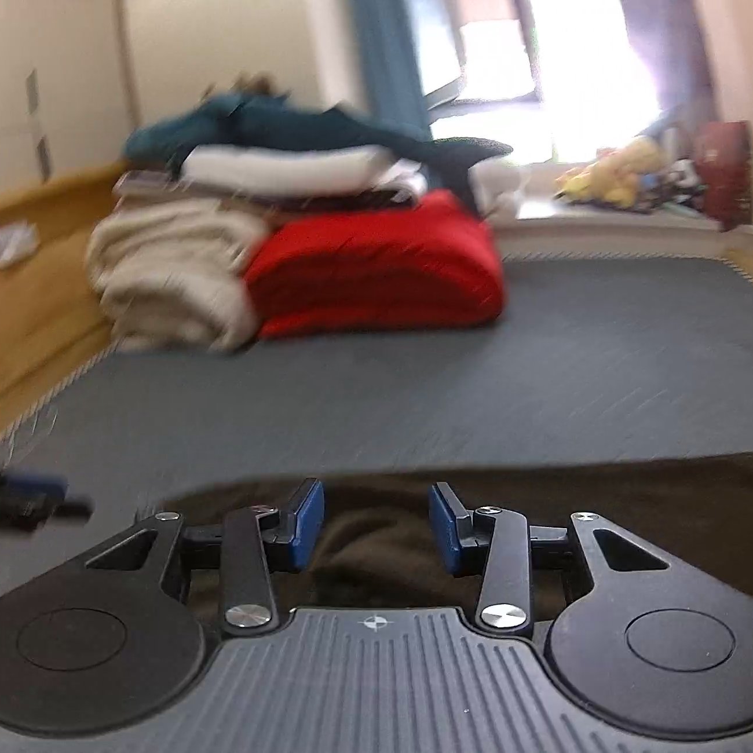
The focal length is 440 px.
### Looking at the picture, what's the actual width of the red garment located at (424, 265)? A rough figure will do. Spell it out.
twenty-seven centimetres

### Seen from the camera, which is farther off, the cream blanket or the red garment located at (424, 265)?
the cream blanket

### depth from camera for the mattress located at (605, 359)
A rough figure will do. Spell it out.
seventy-one centimetres

